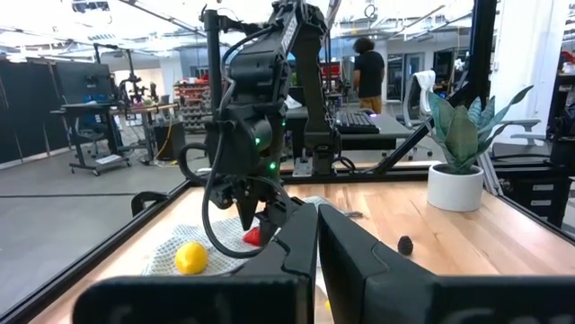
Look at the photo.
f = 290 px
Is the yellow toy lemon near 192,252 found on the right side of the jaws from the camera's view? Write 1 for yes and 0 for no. 0
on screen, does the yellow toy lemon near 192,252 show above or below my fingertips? Below.
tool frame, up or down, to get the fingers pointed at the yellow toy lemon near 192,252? Down.
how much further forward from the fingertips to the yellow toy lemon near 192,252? Approx. 0.242 m.
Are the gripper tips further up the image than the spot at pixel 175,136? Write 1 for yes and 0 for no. 0.
